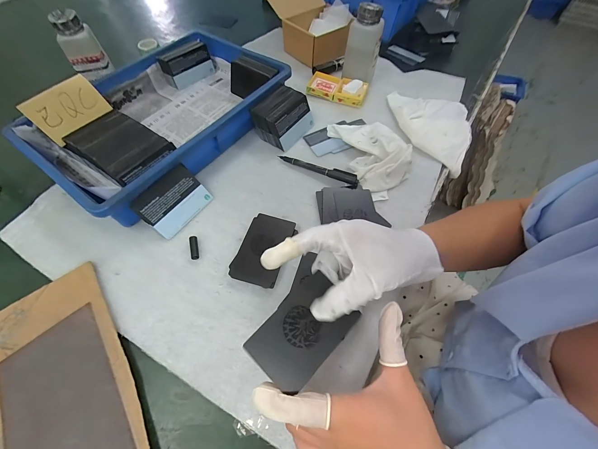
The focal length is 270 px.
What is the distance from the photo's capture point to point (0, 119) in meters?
0.484

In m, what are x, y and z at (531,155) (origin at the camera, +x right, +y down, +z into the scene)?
(1.370, -0.403, 1.577)

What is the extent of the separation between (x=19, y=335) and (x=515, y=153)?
2.125 meters

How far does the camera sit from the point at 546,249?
0.243 m

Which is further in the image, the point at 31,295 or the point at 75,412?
the point at 31,295

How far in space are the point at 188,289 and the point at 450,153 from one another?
44.8 centimetres

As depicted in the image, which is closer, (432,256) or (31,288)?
(432,256)

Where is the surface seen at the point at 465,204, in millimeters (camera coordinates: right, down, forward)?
(765, -90, 1232)

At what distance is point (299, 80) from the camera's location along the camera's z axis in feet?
1.766

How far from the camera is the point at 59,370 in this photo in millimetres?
272

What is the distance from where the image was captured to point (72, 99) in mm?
378

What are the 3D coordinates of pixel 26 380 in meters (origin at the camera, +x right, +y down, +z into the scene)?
(-0.273, 0.156, 0.269)

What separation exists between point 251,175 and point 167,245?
0.154m

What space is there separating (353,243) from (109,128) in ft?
1.305

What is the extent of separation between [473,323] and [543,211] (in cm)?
13.3

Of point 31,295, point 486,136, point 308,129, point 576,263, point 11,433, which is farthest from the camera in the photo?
point 486,136

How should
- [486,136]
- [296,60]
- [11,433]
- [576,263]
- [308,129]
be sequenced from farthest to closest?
[486,136], [296,60], [308,129], [11,433], [576,263]

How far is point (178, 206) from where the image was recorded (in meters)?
0.363

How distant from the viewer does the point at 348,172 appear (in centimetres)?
40.2

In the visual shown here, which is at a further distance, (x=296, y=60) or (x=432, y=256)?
(x=296, y=60)

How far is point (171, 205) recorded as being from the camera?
358mm

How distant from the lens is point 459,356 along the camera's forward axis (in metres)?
0.265

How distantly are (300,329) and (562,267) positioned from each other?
0.219 metres
